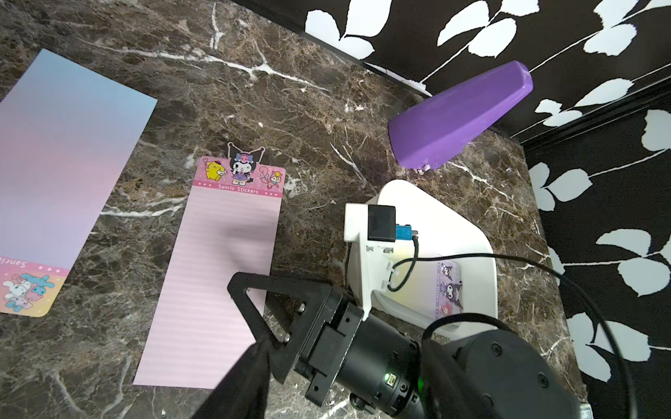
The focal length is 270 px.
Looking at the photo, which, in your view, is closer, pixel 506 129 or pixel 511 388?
pixel 511 388

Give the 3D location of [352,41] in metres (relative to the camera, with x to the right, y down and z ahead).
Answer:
(0.031, -0.291, 0.484)

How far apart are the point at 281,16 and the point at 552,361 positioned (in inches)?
32.28

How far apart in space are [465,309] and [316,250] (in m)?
0.273

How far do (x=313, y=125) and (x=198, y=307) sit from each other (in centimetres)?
26.1

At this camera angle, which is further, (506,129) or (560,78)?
(506,129)

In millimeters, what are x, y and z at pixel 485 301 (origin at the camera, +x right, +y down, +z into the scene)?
(232, 133, 414)

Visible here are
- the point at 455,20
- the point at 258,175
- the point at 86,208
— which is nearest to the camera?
the point at 86,208

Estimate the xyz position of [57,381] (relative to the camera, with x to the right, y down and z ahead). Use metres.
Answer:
(-0.209, 0.121, 0.208)

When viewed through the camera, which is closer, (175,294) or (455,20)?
(175,294)

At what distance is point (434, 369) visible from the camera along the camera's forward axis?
83 millimetres

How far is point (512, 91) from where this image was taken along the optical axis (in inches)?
13.25

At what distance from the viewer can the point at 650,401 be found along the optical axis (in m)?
0.572

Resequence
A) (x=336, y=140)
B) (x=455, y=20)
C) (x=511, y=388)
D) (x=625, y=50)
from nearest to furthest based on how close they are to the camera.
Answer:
(x=511, y=388)
(x=336, y=140)
(x=455, y=20)
(x=625, y=50)

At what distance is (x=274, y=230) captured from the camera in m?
0.322

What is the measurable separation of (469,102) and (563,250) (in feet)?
1.999

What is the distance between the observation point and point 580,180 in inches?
27.80

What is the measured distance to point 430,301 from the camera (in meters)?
0.419

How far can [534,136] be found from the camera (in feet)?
2.551

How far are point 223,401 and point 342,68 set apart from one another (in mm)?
473

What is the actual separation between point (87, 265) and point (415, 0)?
525 millimetres

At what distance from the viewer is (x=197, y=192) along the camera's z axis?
0.948ft

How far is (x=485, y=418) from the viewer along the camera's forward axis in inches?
2.44
